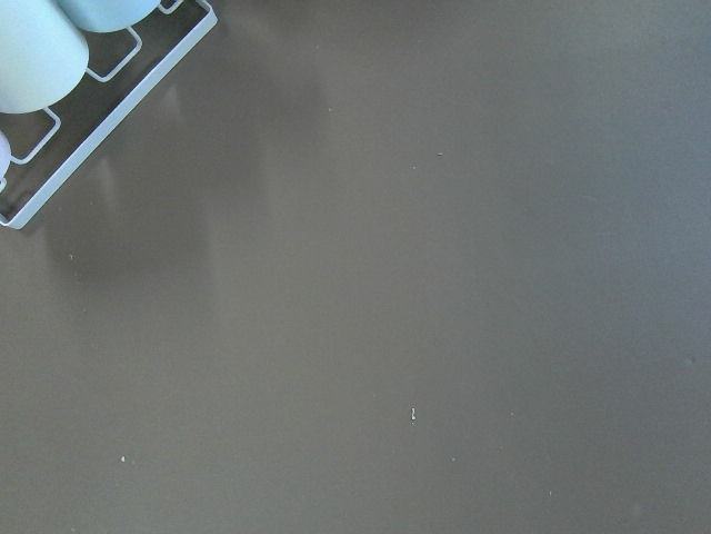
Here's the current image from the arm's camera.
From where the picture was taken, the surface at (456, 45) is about 40.0 cm away.
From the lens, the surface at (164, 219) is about 38.8 cm away.
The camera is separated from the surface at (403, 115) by 39.4 cm.
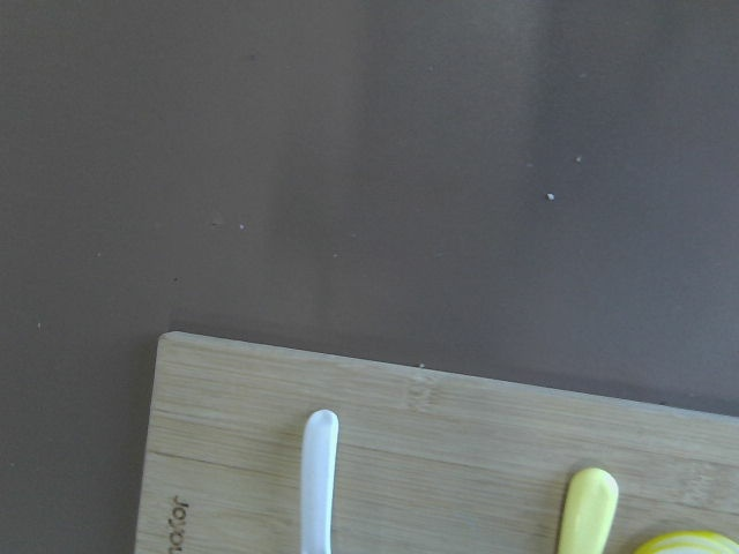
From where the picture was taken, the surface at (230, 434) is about 28.0 cm away.
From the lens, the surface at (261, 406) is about 27.8 cm away.
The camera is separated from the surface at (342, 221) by 28.9 cm.
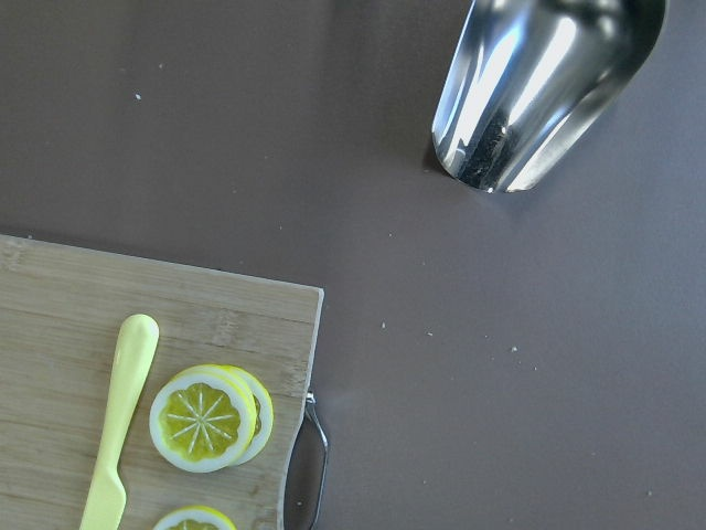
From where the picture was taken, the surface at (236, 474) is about 30.0 cm away.
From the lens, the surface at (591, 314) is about 30.9 cm away.
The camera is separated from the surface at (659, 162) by 30.4 cm.
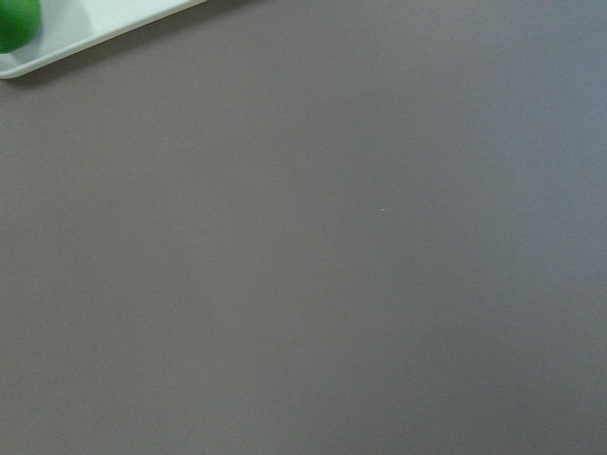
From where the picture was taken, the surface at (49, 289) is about 30.4 cm away.
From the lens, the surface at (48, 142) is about 31.4 cm away.
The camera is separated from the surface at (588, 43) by 30.2 cm.
